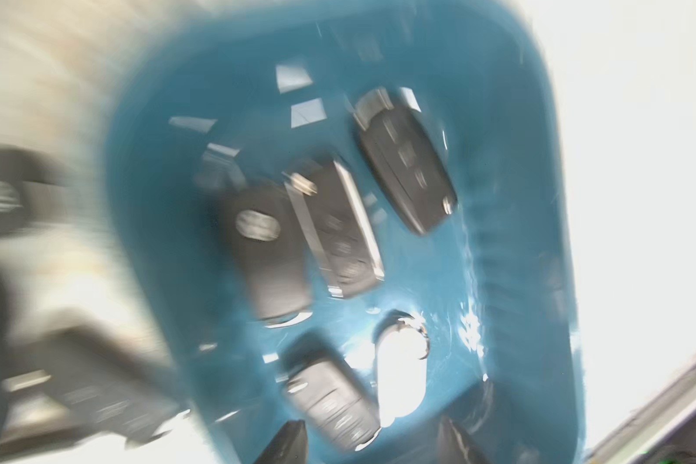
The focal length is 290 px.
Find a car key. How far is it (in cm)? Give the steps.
Location: (410, 173)
Endpoints: (374, 175), (432, 144)
Span in pixels = sqrt((432 - 374)^2 + (175 - 144)^2) = 66 px
Physical span ≈ 3.5 cm
Distance = focal length * physical span / span in pixels = 290 * 3.5 / 66 = 15.4 cm
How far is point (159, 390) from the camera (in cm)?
15.1
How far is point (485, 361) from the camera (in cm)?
20.3
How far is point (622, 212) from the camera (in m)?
0.219
